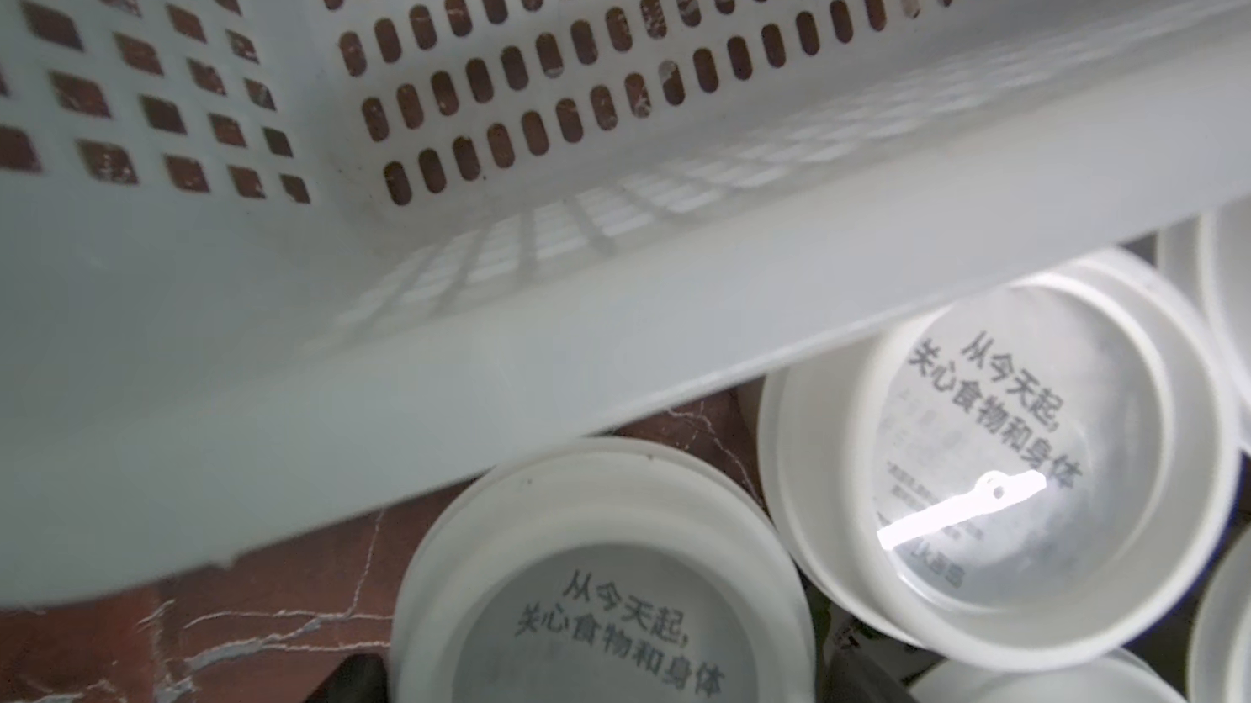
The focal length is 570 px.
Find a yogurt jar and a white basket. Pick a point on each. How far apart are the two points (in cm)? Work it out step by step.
Yogurt jar: at (603, 649), depth ≈ 9.3 cm
White basket: at (43, 439), depth ≈ 5.7 cm
Offset across the image ≈ 6.7 cm
Depth offset = 9.3 - 5.7 = 3.6 cm
Distance = √(offset across the image² + depth offset²) = √(6.7² + 3.6²) = 7.6 cm
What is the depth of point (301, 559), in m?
0.16
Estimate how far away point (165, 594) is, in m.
0.16
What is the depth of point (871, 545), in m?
0.09
